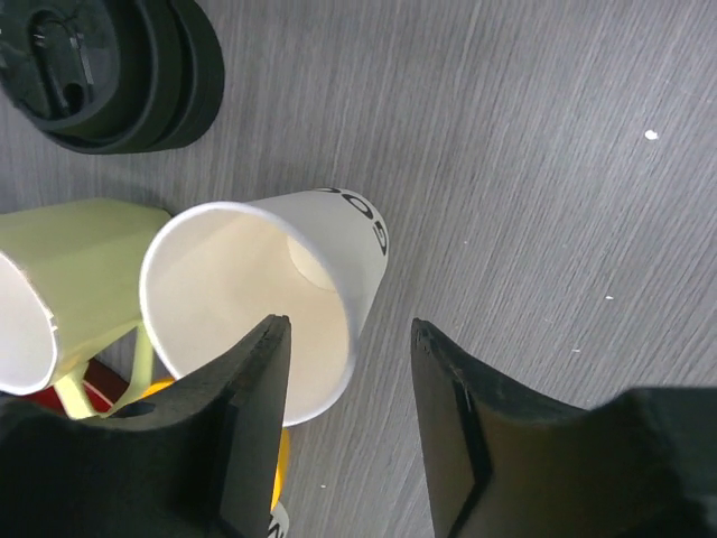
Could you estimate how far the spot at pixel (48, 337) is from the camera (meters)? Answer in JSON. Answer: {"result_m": 0.190}
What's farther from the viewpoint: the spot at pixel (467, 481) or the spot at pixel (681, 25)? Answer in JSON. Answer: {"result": "spot at pixel (681, 25)"}
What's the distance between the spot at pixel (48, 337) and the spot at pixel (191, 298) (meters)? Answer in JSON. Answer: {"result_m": 0.067}
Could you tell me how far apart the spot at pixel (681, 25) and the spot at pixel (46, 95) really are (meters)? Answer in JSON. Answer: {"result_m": 0.276}
